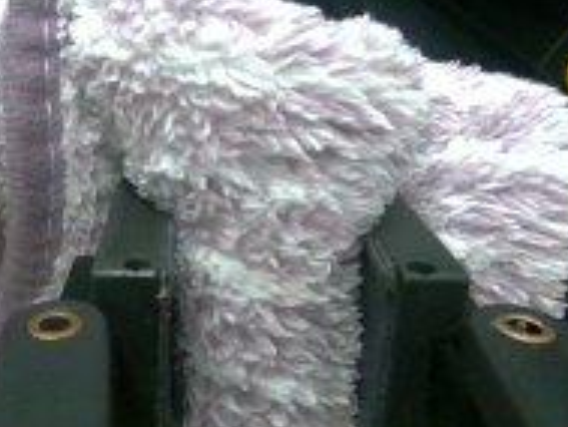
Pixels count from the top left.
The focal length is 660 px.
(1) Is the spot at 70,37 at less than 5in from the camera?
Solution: Yes.
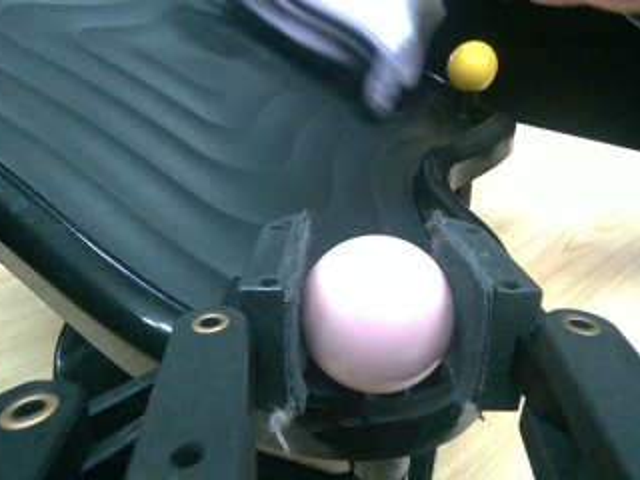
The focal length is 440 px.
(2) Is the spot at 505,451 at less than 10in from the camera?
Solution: Yes.
